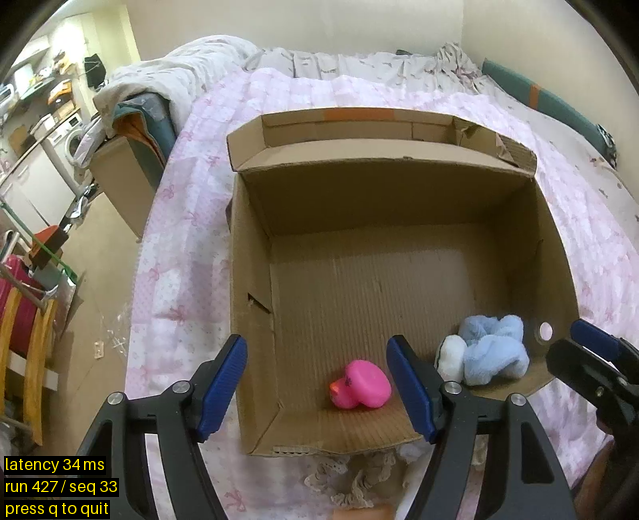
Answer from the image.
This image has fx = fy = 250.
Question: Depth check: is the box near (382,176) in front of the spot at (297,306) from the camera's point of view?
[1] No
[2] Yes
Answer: [2] Yes

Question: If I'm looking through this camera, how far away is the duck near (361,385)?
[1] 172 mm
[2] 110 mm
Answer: [1] 172 mm

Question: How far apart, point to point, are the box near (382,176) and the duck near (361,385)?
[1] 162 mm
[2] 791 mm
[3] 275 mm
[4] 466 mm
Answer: [1] 162 mm

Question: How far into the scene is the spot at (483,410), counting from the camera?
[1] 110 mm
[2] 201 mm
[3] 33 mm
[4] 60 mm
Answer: [4] 60 mm

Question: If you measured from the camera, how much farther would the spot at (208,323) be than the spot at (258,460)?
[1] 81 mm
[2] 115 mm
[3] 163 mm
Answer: [1] 81 mm

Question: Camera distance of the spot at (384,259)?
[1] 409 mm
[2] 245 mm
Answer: [2] 245 mm

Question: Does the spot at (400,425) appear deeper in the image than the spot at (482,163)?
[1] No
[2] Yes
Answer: [1] No

